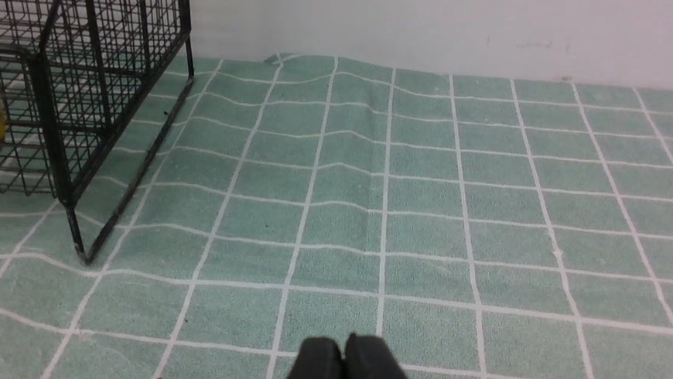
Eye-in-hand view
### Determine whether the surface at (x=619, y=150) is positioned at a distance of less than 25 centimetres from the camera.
Nope.

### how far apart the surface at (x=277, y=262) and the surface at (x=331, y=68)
24 centimetres.

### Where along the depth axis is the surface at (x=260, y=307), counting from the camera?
35 centimetres.

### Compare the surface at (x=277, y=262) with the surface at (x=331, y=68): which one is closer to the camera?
The surface at (x=277, y=262).

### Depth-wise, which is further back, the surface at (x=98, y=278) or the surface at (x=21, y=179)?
The surface at (x=21, y=179).

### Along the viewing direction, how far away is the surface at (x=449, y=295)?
36 centimetres.

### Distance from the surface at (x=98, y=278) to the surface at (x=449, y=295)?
18 centimetres.

